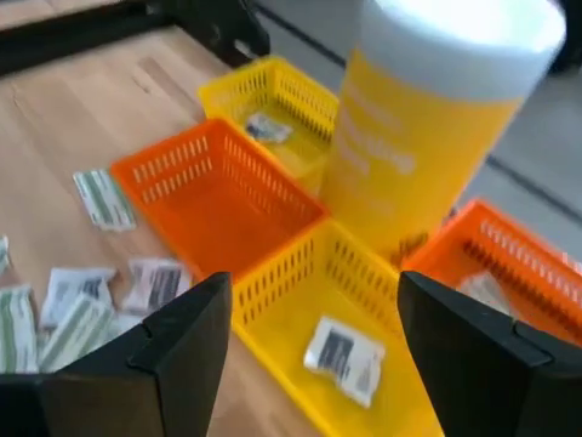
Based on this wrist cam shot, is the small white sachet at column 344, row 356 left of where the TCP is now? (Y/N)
N
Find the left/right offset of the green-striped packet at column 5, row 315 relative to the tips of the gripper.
left: 218 millimeters
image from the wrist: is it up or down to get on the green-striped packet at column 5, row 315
down
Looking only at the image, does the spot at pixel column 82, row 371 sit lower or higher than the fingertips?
lower
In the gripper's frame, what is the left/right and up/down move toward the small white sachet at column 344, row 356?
right: 35 millimeters, down: 141 millimeters
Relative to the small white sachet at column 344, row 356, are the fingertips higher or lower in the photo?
higher
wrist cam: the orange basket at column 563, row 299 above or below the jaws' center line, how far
down: 113 millimeters
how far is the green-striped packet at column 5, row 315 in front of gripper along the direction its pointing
roughly 152 millimeters
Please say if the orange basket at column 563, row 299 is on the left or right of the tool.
right
